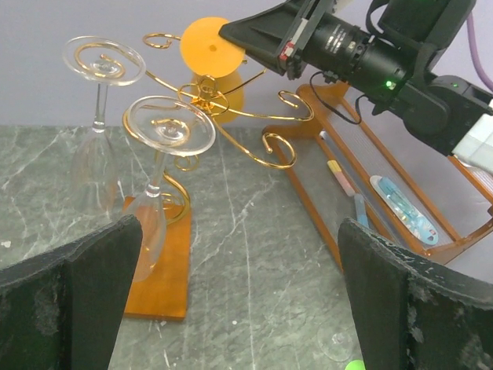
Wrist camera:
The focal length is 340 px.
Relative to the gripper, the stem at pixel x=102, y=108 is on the left.
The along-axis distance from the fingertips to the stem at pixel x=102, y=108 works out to 199 millimeters.
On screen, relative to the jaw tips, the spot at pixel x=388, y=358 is lower.
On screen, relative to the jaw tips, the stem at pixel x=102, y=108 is higher.
